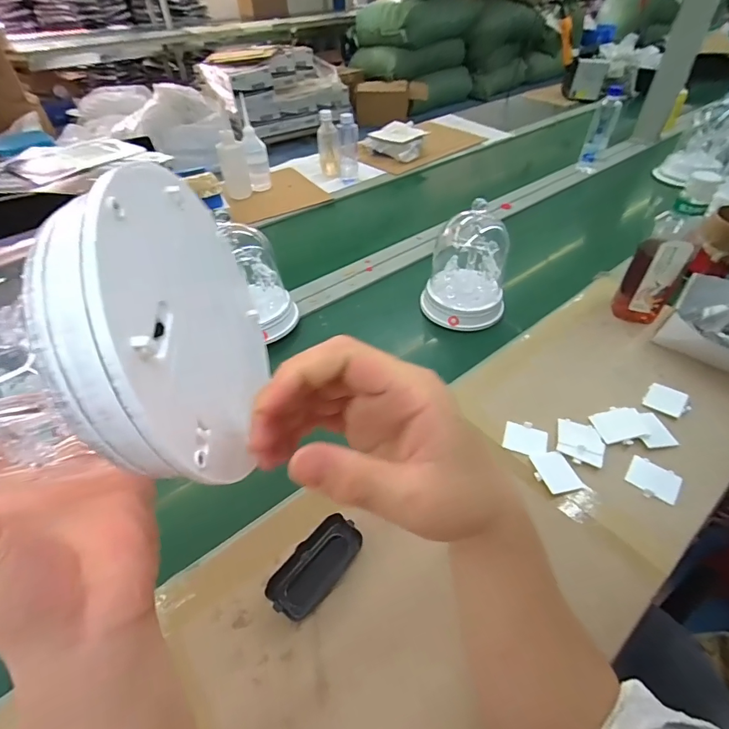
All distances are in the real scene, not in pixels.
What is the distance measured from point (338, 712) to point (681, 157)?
1.53 metres

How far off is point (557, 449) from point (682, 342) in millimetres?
307

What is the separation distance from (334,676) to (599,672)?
22.9cm

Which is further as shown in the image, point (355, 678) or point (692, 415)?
point (692, 415)

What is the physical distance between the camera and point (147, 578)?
0.21 meters

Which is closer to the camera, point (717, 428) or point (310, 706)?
point (310, 706)

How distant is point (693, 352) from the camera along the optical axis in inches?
25.03

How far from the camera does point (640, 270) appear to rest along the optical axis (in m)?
0.69

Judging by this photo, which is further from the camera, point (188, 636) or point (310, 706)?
point (188, 636)

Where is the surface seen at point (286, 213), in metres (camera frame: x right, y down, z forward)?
(-0.233, -0.451, 1.198)

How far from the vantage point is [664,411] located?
1.892ft

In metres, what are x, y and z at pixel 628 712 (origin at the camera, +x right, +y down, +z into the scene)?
(0.172, 0.228, 0.263)

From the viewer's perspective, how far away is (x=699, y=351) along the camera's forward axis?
24.71 inches

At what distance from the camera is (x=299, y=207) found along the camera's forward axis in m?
1.20

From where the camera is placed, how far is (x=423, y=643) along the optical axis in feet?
1.25

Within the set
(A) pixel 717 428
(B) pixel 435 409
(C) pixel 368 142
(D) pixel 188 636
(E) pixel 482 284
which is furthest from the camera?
(C) pixel 368 142

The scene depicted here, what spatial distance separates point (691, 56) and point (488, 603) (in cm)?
176.2

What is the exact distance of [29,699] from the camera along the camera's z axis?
17.8 centimetres

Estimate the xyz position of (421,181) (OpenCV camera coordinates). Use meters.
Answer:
(0.206, -0.667, 1.462)

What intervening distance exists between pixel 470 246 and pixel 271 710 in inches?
28.03

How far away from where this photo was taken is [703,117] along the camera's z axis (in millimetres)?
1158

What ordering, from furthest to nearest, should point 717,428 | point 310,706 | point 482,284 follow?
1. point 482,284
2. point 717,428
3. point 310,706

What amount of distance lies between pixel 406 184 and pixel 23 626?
5.039 ft
